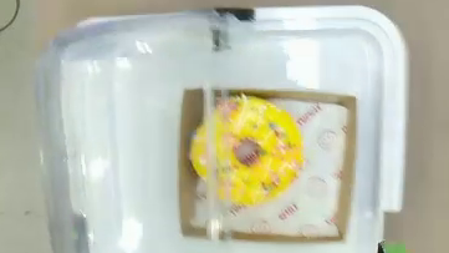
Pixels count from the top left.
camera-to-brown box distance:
371 mm
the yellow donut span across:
84 mm
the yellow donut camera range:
370 mm
